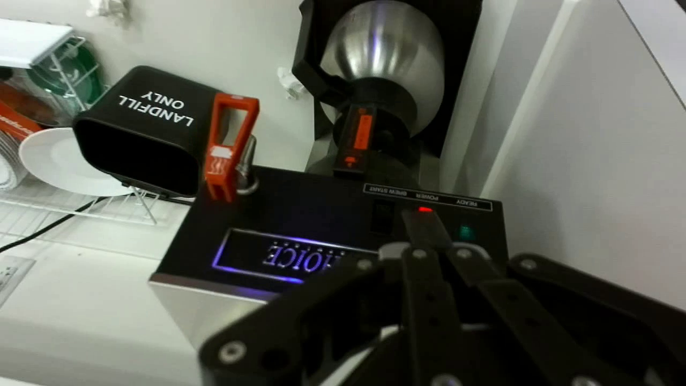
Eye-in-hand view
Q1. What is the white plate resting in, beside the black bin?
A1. The white plate is resting in a white wire dish rack.

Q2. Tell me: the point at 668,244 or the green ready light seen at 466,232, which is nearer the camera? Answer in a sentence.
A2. The point at 668,244 is in front.

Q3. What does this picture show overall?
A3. A robot gripper reaches toward the controls of a black and silver coffee machine on a white counter, with a small black bin and a dish rack nearby.

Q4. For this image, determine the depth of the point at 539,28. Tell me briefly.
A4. Looks like 409 mm.

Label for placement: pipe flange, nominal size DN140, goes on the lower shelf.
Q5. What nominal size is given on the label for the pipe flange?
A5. DN140

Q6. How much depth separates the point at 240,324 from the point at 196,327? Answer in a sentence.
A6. My estimate is 183 mm.

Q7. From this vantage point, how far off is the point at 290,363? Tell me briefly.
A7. Around 86 mm.

